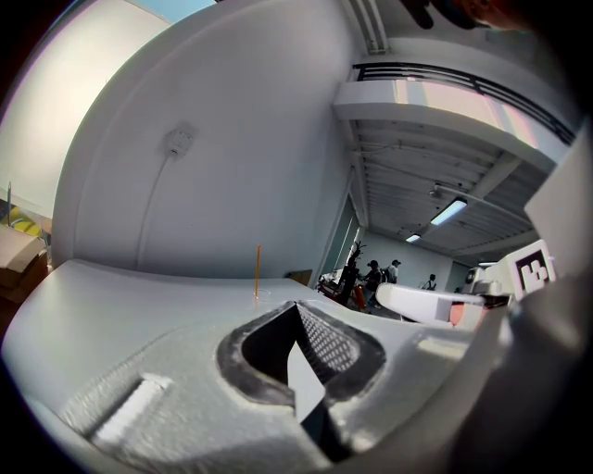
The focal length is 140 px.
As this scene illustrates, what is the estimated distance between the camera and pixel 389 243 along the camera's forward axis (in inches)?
163.19

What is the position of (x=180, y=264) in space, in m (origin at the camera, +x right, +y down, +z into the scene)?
(-0.523, 0.130, 0.517)

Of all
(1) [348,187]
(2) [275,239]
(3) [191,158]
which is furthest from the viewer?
(1) [348,187]

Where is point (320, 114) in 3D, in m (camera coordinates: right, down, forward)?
(0.203, -1.045, 0.971)

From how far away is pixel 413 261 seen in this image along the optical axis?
12.245ft

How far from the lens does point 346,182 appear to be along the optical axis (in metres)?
1.989

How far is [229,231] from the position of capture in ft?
2.281

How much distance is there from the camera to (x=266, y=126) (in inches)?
25.72

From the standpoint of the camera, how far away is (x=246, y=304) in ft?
1.567

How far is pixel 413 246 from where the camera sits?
3.821 m

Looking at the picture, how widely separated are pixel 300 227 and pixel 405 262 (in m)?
4.450

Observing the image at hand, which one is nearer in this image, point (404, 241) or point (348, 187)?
point (348, 187)

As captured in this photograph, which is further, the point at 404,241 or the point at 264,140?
the point at 404,241

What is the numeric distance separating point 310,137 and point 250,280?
3.678ft

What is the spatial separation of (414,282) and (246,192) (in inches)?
209.17

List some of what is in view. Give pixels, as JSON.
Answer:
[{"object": "stick", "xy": [258, 271]}]

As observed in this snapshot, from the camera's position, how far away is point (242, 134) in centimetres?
57.4

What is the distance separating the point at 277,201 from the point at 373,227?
4421mm
